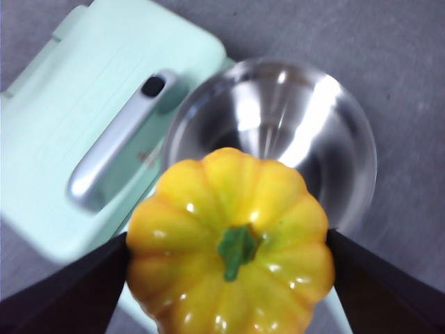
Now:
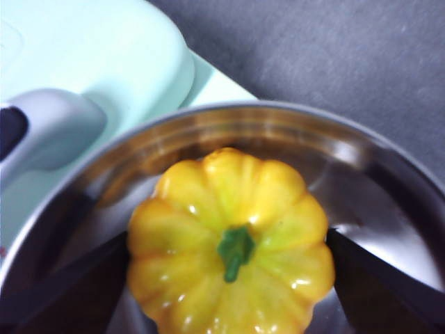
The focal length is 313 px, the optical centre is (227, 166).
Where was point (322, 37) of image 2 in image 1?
[300, 53]
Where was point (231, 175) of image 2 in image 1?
moved
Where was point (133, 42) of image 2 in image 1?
[200, 55]
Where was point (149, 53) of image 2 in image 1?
[208, 59]
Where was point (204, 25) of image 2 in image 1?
[228, 51]
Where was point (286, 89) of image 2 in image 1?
hidden
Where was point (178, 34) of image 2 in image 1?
[221, 50]
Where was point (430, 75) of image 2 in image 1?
[369, 70]
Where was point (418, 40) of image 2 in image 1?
[360, 50]
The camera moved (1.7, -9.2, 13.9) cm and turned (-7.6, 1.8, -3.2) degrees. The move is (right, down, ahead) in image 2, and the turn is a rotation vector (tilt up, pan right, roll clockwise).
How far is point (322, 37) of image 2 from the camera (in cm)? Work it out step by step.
Same point in image 1: (300, 53)
Lens distortion: small
With the camera's turn undone = (300, 53) rotated by (7.6, -1.8, 3.2) degrees = (301, 9)
Parallax in y = 9 - 37 = -28 px
Pixels from centre = 9 - 166 = -157 px
Depth = (focal length * move down - pixels from centre * move ahead) / parallax = (313 * (-9.2) - (-157) * 13.9) / (-28) = (-2879.6 - (-2182.3)) / (-28) = -697.3 / (-28) = 24.9 cm
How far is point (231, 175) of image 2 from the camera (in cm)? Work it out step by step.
Same point in image 1: it moved, so can't triangulate
Depth: about 10.9 cm
